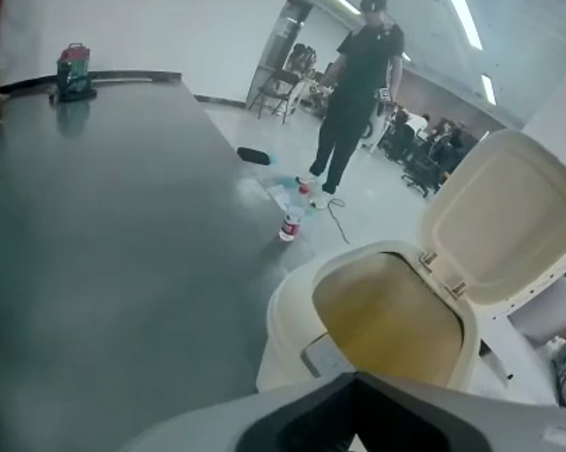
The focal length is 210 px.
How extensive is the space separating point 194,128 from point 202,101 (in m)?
1.937

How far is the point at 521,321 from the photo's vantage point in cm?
32.3

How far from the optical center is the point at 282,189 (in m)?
1.760

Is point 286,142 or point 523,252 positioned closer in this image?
point 523,252

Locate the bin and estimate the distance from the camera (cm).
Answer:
[296, 325], 15.9 cm

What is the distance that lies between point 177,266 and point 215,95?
3134 mm

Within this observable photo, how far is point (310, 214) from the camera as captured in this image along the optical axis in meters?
1.671

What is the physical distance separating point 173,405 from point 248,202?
0.759 m

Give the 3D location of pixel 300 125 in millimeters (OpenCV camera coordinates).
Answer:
(221, -1634, 3431)

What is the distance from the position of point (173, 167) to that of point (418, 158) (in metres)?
4.219

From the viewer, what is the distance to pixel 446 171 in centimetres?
340.7

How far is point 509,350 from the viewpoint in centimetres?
28.9

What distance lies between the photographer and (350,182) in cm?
242.2

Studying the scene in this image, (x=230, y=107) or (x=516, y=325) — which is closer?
(x=516, y=325)

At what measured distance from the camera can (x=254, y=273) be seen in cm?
65.8

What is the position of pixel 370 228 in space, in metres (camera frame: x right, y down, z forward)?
(0.769, 0.006, 1.793)

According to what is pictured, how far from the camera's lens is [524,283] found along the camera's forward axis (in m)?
0.152

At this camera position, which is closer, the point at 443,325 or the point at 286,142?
the point at 443,325
